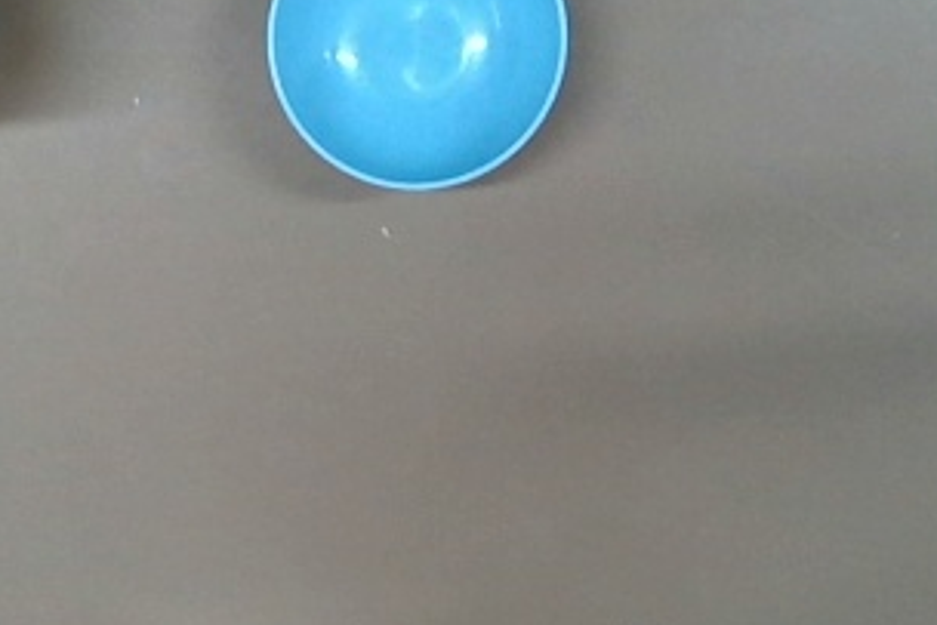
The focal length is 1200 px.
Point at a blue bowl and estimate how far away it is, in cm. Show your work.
Position in the image: (414, 23)
Edges: (269, 38), (565, 38)
Apparent span = 565 - 269 = 296 px
Physical span: about 13.7 cm
Depth = focal length * physical span / apparent span = 1200 * 13.7 / 296 = 55.5 cm
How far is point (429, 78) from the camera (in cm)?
57.2
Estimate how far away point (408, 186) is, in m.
0.55
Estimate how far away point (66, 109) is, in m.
0.59
